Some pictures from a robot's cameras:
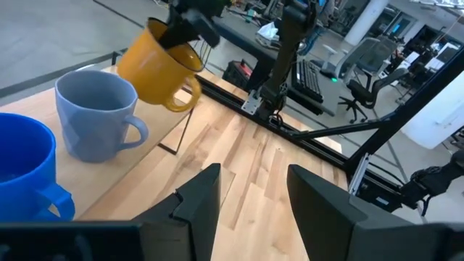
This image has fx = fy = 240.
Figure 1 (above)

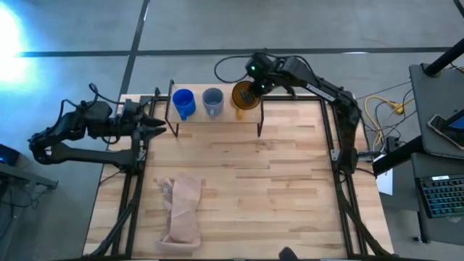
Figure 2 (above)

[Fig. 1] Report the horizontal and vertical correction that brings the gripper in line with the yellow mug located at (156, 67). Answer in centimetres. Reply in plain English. 12 cm to the left and 3 cm up to line up with the yellow mug located at (156, 67).
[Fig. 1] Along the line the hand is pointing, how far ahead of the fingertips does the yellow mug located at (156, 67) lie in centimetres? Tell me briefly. Roughly 25 cm.
